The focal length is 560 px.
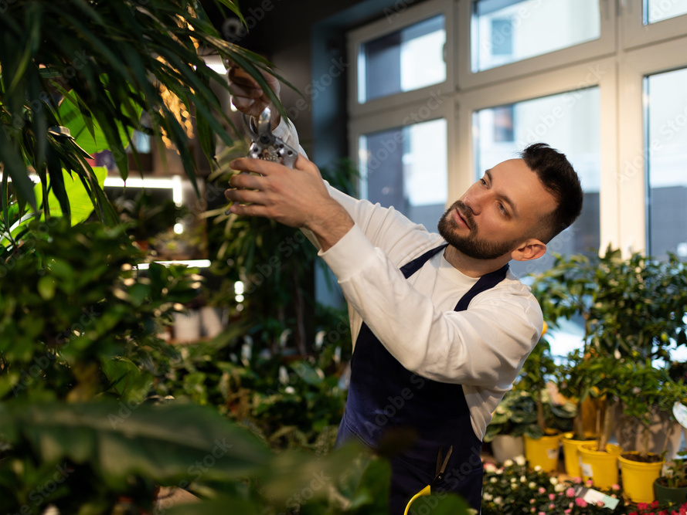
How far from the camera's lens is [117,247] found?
0.50 meters

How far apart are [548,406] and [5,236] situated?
2128 mm

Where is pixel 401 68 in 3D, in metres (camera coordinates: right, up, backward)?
(0.38, 1.23, -3.65)

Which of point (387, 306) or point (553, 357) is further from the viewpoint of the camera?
point (553, 357)

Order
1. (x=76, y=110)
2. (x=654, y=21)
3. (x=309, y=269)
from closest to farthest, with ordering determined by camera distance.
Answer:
(x=76, y=110) < (x=654, y=21) < (x=309, y=269)

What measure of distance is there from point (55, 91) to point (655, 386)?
199 centimetres

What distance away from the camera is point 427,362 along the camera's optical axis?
97 cm

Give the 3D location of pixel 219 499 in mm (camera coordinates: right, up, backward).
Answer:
(-90, -176, -411)

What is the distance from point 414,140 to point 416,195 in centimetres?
35

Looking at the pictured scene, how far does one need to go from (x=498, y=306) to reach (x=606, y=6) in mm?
2024

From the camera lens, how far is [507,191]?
1.29 metres

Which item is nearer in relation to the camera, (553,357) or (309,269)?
(553,357)

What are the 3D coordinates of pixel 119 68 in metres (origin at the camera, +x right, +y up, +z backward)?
(-0.23, 0.19, -0.58)

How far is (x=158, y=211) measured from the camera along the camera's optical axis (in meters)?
3.62

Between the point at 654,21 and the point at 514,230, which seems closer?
the point at 514,230

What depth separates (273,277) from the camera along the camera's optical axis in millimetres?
3510

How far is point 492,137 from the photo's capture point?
3.13 m

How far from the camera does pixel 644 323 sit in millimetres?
2060

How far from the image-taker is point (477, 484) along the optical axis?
134cm

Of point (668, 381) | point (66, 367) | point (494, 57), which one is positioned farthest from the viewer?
point (494, 57)

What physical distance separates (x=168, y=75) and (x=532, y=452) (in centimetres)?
218

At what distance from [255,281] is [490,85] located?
181 cm

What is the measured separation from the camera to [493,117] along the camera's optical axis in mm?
3123
